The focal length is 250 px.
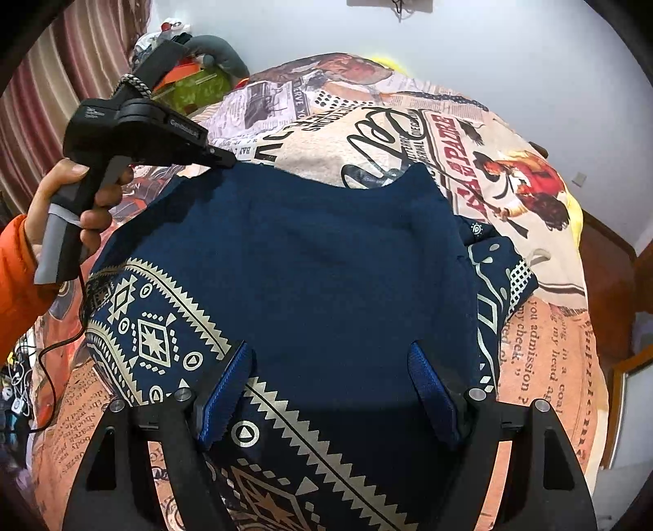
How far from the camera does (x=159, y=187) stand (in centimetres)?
32.8

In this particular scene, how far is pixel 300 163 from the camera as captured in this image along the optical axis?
0.25 metres

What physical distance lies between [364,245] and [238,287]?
0.08m

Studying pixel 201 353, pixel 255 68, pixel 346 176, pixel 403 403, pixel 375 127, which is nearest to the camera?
pixel 403 403

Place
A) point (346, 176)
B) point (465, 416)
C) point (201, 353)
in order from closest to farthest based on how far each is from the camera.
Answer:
point (465, 416) → point (201, 353) → point (346, 176)

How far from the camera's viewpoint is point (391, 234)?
6.32 inches

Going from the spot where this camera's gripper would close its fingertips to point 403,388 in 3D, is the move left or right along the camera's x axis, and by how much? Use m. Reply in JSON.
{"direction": "right", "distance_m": 0.033}

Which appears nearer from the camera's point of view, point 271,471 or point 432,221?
point 271,471

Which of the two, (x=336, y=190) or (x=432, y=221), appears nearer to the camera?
(x=432, y=221)

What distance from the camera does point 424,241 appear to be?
0.15 meters

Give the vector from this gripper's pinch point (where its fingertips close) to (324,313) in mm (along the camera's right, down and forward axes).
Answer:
(-4, -16, 2)

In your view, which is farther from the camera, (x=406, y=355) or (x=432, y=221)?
(x=432, y=221)

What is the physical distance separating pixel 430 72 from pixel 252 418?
1.42 meters

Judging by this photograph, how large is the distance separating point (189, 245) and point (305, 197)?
9.7 cm

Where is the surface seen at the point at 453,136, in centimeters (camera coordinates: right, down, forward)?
(17.3, -19.4, 28.0)

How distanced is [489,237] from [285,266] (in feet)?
0.47

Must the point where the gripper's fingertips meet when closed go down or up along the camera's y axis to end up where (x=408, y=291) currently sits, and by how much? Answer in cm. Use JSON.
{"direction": "up", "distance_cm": 2.8}

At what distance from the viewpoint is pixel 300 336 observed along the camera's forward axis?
124 mm

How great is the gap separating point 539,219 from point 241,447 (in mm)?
340

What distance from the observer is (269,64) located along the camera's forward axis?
1.10m

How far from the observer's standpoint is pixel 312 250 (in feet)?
0.52

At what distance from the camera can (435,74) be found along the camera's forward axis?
86.0cm

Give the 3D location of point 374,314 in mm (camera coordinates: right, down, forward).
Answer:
(24, 21, 129)

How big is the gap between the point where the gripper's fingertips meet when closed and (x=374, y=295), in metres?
0.04

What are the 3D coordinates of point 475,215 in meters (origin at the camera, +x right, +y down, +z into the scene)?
(0.137, -0.056, 0.202)

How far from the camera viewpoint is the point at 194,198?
198 mm
